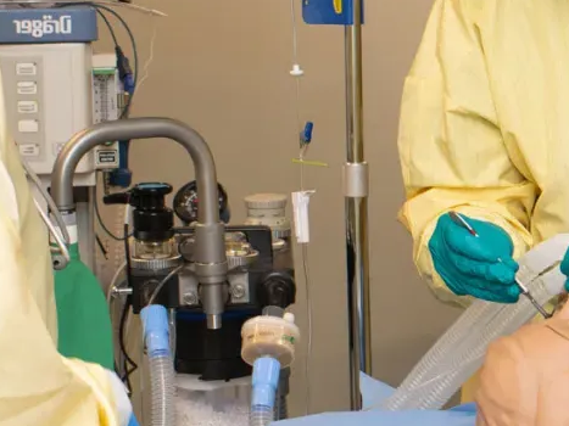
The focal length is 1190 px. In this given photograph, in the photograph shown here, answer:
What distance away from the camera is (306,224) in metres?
2.17

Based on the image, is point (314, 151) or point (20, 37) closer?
point (20, 37)

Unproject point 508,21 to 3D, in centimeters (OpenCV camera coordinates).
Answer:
(33, -28, 171)

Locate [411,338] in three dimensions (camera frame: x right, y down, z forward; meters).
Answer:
(0.36, 0.36, 3.36)

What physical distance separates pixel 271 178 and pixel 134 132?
4.88ft

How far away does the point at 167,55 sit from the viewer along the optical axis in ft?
10.4

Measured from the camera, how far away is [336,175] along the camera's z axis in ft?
10.7

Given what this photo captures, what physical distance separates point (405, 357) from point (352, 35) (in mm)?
1409

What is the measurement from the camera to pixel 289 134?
3.23 meters

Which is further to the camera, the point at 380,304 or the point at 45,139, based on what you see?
the point at 380,304

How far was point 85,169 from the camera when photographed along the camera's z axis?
78.7 inches

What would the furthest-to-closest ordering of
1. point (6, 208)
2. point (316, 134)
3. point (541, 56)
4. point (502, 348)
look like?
point (316, 134) > point (541, 56) > point (502, 348) > point (6, 208)

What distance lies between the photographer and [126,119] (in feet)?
5.91

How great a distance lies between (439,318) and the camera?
336cm

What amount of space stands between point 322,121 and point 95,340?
177 cm

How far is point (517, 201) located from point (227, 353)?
497 mm

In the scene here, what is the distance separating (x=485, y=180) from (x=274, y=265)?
1.27 feet

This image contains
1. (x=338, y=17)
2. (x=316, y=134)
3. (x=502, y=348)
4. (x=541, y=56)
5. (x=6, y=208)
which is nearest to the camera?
(x=6, y=208)

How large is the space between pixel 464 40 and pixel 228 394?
65 cm

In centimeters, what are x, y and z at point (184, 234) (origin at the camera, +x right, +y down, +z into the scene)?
(-17, 4, 206)

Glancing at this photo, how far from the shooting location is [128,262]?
189 centimetres

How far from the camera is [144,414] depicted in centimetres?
211

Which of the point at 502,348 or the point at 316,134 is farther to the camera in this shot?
the point at 316,134
